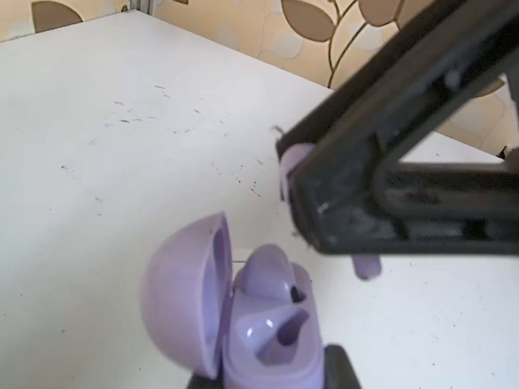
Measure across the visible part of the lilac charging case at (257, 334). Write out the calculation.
Physical size ≈ 3.0 cm
Opposite edges: (202, 375), (313, 294)
Apparent size = √((313 − 202)² + (375 − 294)²) = 137 px
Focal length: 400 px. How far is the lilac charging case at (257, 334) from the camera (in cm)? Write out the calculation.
Depth = focal length × physical size / apparent size = 400 × 3.0 / 137 = 8.8 cm
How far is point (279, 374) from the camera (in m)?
0.075
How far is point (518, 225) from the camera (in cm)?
7.0
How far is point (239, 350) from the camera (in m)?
0.080
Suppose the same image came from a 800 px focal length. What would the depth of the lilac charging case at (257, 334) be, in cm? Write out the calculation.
Depth = focal length × physical size / apparent size = 800 × 3.0 / 137 = 17.5 cm
